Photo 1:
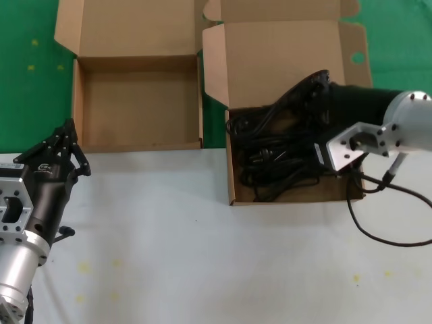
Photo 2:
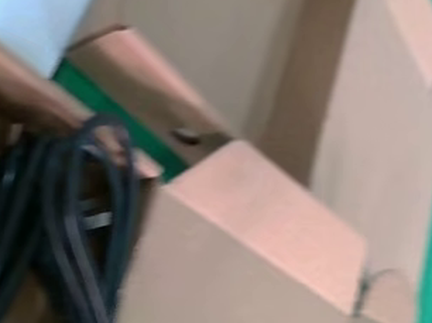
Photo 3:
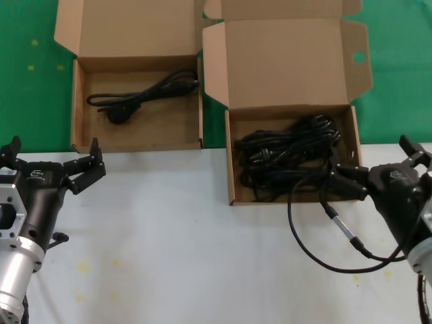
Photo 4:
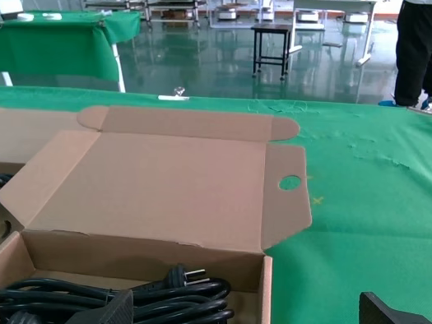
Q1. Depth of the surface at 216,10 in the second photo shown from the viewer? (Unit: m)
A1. 0.424 m

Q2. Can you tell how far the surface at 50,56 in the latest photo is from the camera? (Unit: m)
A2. 2.092 m

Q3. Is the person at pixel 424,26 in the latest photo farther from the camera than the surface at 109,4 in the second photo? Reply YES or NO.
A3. YES

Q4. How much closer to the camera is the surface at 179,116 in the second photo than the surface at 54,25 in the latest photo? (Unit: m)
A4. 1.651 m

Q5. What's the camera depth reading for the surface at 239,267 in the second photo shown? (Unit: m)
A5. 0.318 m

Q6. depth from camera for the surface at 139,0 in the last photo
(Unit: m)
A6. 5.082 m

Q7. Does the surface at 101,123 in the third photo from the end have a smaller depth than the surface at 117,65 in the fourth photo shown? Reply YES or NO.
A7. YES

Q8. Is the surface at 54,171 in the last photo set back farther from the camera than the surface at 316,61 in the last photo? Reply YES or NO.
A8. NO

